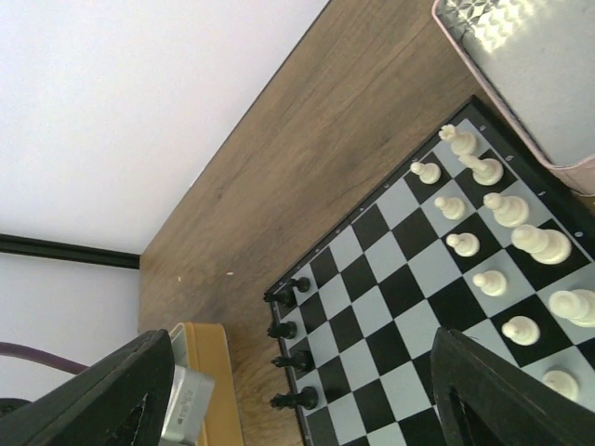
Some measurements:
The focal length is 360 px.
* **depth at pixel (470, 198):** 0.249 m.
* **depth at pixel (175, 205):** 0.790 m.
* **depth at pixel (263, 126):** 0.533 m.
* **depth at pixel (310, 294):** 0.355 m.
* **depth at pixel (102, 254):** 0.864 m.
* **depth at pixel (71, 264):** 0.830 m.
